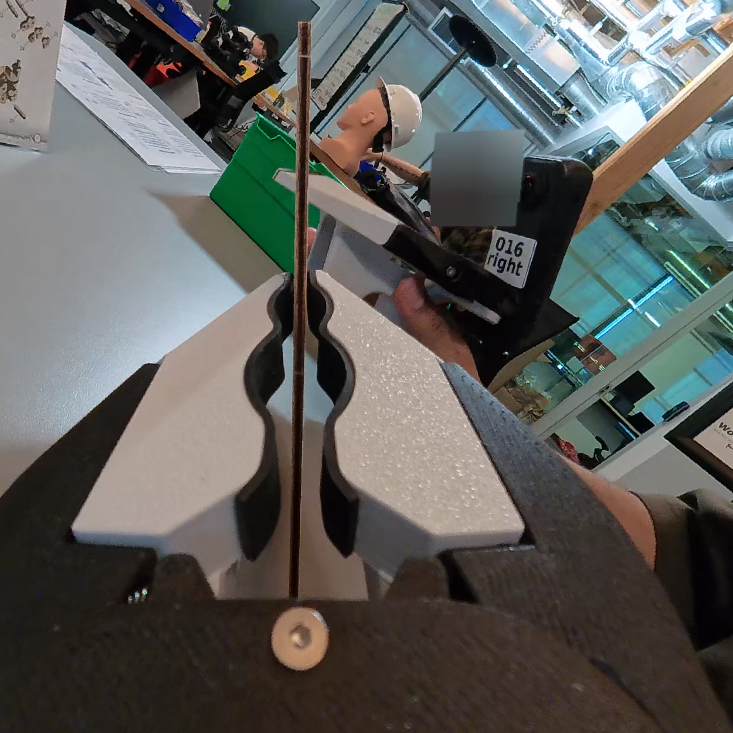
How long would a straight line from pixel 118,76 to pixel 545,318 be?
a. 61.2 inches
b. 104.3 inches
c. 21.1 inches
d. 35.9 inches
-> a
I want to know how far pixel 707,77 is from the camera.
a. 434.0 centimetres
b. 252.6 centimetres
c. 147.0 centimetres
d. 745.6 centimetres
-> b
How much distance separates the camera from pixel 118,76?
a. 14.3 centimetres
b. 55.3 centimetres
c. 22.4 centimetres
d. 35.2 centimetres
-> b
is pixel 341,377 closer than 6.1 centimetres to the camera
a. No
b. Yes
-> a
